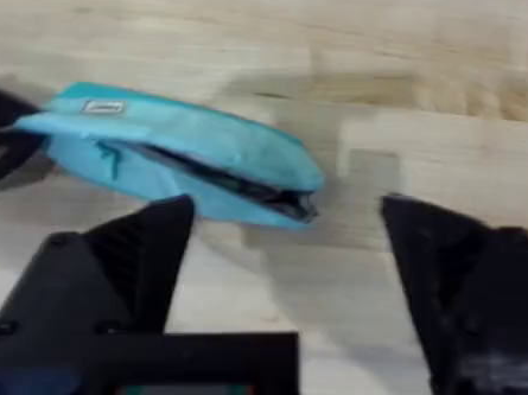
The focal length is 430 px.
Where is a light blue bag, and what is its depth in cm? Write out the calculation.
Position in the image: (158, 147)
Opposite edges: (36, 113), (312, 192)
Apparent span = sqrt((312 - 36)^2 + (192 - 113)^2) = 287 px
Real span: about 20.4 cm
Distance = focal length * real span / apparent span = 430 * 20.4 / 287 = 30.6 cm
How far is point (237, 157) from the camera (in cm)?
30.1
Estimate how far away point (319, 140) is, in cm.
39.5
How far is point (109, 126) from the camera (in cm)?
29.0
